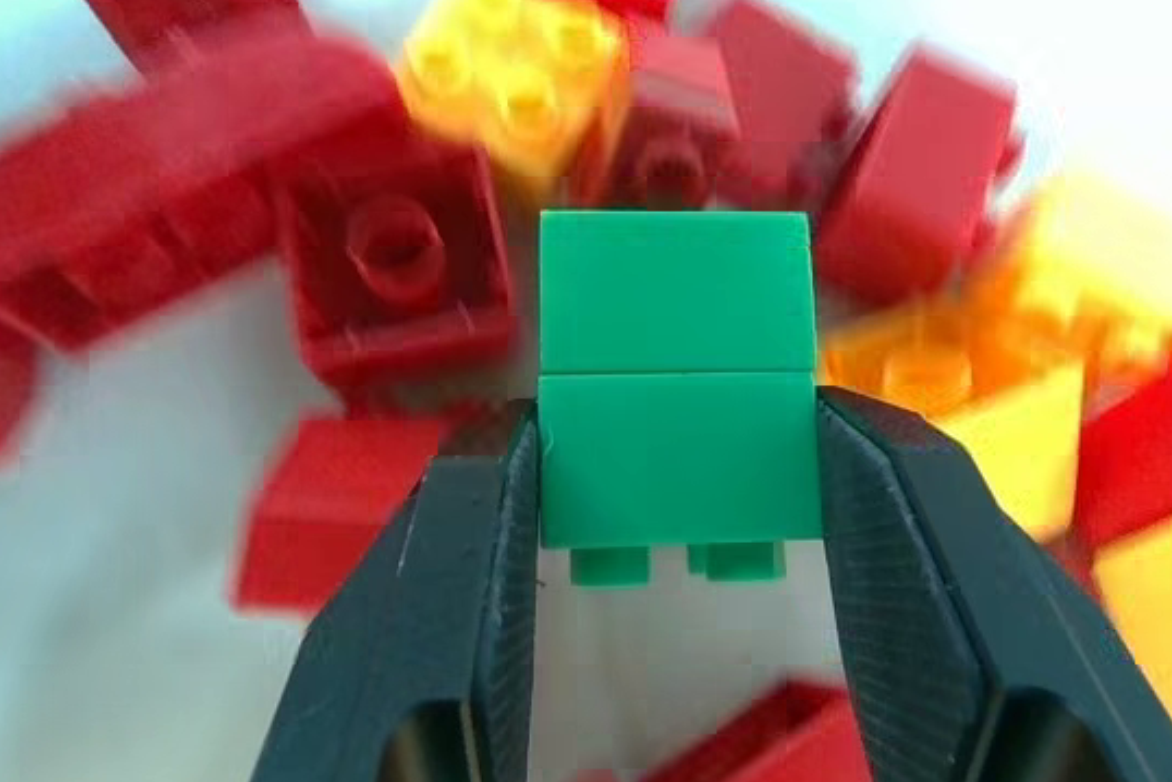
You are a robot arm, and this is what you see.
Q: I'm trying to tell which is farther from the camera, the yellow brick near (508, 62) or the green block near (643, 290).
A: The yellow brick.
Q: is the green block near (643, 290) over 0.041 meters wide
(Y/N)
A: N.
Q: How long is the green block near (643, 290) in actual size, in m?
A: 0.031 meters.
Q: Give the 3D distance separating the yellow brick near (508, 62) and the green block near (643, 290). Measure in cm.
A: 5.5 centimeters.
